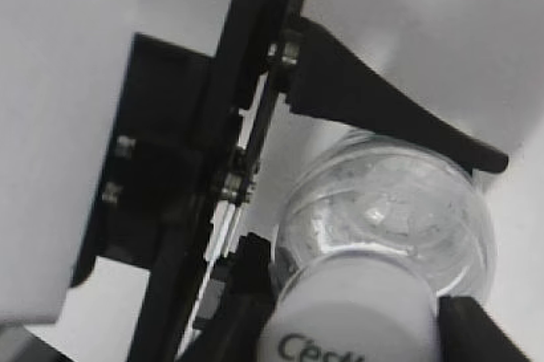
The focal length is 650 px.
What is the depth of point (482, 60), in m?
0.263
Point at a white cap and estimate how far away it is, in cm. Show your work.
Position in the image: (349, 340)
Opposite edges: (258, 358), (439, 358)
Apparent span = 439 - 258 = 181 px
Real span ~ 3.0 cm
Depth = focal length * real span / apparent span = 650 * 3.0 / 181 = 10.8 cm
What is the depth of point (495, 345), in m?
0.097
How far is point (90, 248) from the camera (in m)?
0.169
